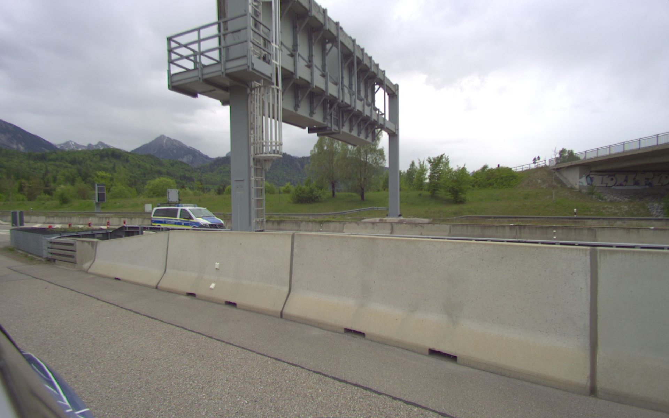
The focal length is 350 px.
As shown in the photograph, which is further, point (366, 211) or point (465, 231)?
point (366, 211)

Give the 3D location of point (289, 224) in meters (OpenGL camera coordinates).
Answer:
(-2.99, -1.17, -25.79)

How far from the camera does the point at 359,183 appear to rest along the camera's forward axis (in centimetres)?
5138

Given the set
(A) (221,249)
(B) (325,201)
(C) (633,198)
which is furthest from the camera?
(B) (325,201)

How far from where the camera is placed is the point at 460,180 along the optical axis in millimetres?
48480

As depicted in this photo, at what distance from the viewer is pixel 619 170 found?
49.8 metres

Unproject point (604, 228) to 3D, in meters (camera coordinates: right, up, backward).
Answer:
(13.74, -1.01, -17.40)

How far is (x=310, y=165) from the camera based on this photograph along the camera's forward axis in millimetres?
58087

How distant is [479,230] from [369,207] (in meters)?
29.2

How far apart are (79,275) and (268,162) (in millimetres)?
5509

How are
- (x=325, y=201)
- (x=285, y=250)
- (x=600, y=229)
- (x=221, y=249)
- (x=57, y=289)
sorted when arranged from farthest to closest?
(x=325, y=201)
(x=600, y=229)
(x=57, y=289)
(x=221, y=249)
(x=285, y=250)

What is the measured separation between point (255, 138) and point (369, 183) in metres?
42.2

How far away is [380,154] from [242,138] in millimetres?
41750

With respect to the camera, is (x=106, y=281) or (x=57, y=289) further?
(x=106, y=281)

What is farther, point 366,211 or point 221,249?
point 366,211

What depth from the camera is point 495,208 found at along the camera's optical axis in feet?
136

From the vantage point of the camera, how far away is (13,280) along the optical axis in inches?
321

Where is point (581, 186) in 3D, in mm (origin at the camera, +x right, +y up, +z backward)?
(37677, 3030, -51920)

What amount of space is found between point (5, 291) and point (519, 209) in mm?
44250

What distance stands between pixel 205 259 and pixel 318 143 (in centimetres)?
5233

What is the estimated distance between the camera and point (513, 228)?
19.2 metres

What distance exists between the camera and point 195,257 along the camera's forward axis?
641cm

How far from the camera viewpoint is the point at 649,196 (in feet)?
148
